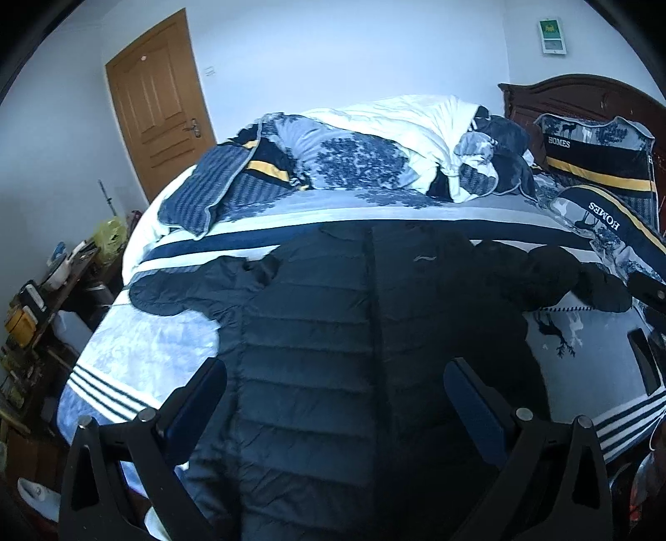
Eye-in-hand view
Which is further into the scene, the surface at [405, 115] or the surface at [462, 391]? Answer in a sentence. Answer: The surface at [405, 115] is further.
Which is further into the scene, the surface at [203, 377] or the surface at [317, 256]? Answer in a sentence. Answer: The surface at [317, 256] is further.
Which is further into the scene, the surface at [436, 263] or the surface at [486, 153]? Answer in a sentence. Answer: The surface at [486, 153] is further.
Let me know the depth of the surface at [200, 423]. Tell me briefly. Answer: About 7.7 centimetres from the camera.
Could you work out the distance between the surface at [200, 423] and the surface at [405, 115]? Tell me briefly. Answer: Roughly 102.0 centimetres.
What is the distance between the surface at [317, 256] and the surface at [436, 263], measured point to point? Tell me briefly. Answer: Best guess: 23.3 centimetres.
